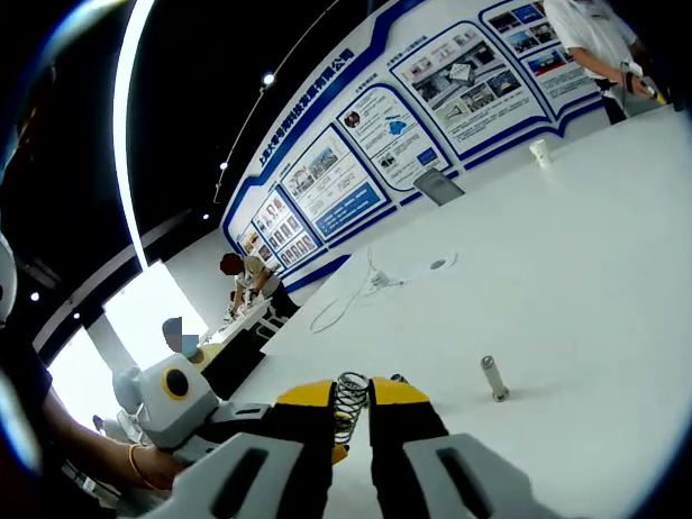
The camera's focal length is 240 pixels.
Q1. What's the distance from my viewpoint to the spot at 303,376 (m)?
A1. 0.45

Q2. What's the depth of the spot at 398,91 in this frame (m)?
A2. 1.71

Q3. What is the direct line distance between the spot at 447,272 and the spot at 391,138 (m)?
A3. 1.98

Q4. How much more distant from the viewpoint is the spot at 384,148 than the spot at 502,279 (m)?
A4. 1.81

Q5. Work out how far the spot at 391,138 is from the camera's viewpoint. [m]
A5. 2.02

Q6. distance the spot at 398,91 and the spot at 384,148
[m]
A6. 0.61

